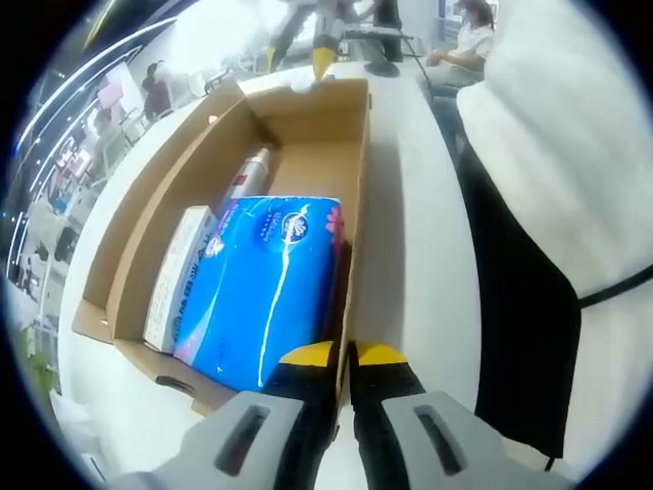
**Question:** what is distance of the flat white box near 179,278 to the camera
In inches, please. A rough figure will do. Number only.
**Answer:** 5

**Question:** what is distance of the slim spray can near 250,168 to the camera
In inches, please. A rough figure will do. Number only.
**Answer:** 8

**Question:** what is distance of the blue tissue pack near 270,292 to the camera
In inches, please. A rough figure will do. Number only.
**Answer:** 4

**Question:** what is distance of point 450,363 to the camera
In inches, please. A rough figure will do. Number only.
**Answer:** 5

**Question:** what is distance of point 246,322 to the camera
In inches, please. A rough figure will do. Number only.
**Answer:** 4

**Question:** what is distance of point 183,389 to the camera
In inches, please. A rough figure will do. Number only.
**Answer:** 3

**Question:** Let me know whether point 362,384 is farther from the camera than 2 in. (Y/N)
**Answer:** Y.

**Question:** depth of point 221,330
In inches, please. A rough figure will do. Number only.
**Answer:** 4

